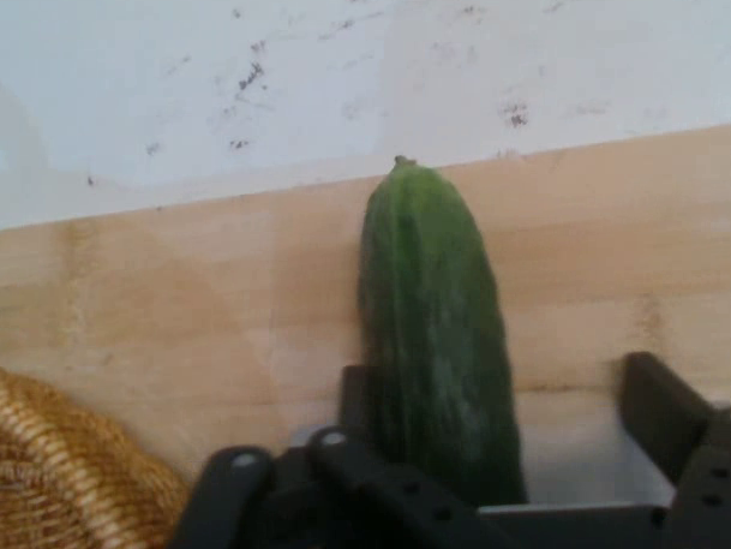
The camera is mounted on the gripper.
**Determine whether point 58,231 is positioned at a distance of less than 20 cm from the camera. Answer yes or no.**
no

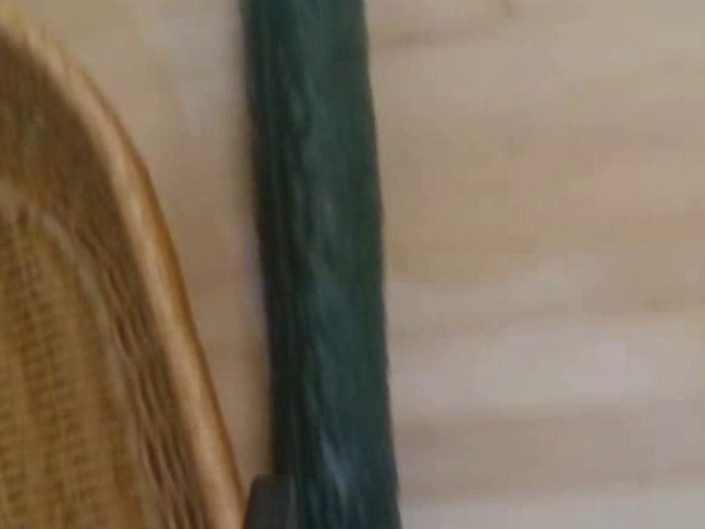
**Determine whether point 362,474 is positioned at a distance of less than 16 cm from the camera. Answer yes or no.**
no

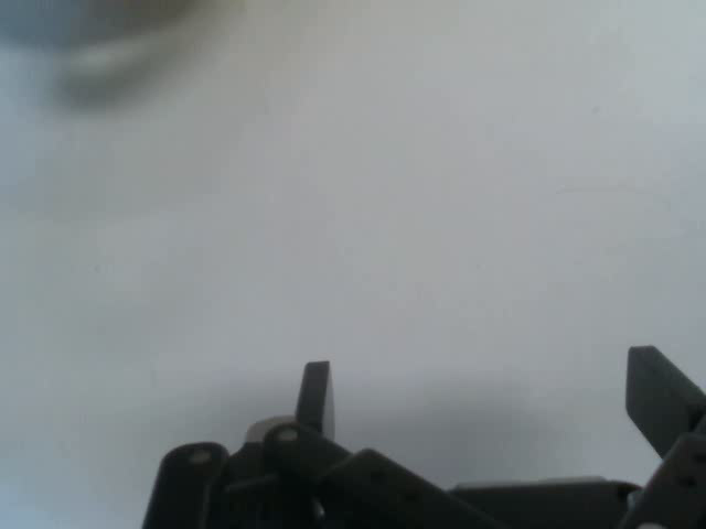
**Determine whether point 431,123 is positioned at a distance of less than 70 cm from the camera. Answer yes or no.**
yes

